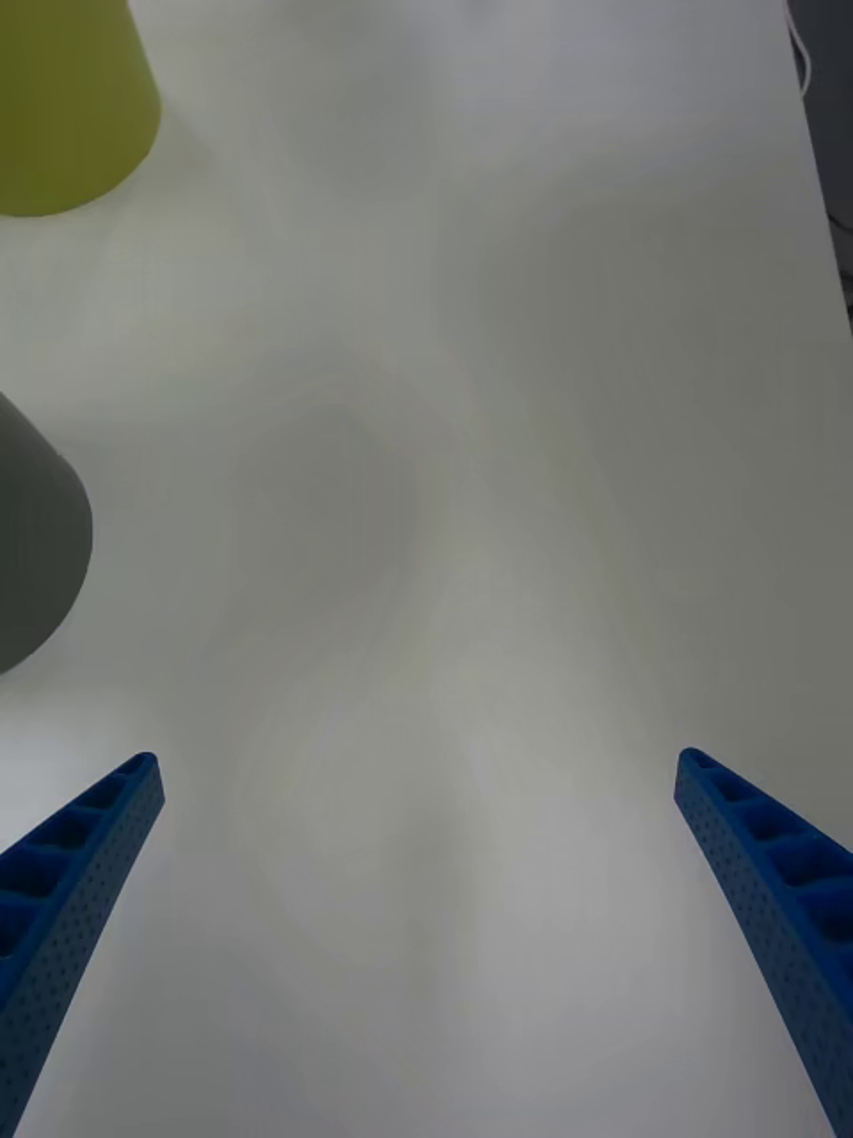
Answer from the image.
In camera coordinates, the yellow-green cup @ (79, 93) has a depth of 16 inches.
